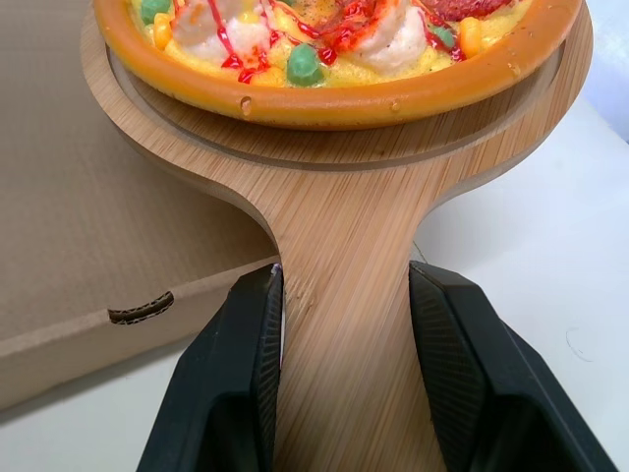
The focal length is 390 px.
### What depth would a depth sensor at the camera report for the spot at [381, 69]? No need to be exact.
approximately 102 mm

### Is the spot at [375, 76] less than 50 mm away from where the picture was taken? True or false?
false

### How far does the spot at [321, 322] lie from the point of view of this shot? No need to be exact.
approximately 87 mm

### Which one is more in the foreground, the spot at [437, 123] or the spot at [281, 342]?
the spot at [281, 342]

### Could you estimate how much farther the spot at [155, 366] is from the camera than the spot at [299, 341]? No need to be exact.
approximately 69 mm

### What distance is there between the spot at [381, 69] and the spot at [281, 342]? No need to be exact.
approximately 75 mm

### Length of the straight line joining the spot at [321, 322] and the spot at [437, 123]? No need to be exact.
approximately 69 mm

